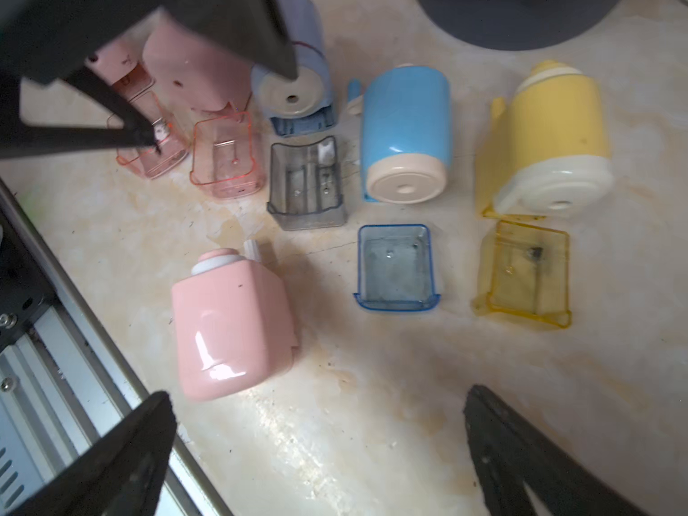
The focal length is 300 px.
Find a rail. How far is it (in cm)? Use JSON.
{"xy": [35, 350], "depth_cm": 26.5}
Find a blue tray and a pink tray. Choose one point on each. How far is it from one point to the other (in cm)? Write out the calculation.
Blue tray: at (396, 268), depth ≈ 23.9 cm
Pink tray: at (225, 156), depth ≈ 29.0 cm
Offset across the image ≈ 17.8 cm
Depth offset = 29.0 - 23.9 = 5.1 cm
Straight-line distance = √(offset across the image² + depth offset²) = √(17.8² + 5.1²) = 18.5 cm
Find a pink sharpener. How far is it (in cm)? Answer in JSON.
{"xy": [231, 322], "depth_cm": 16.8}
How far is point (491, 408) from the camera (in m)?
0.084
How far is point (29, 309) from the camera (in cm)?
26.5
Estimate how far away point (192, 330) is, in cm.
17.0
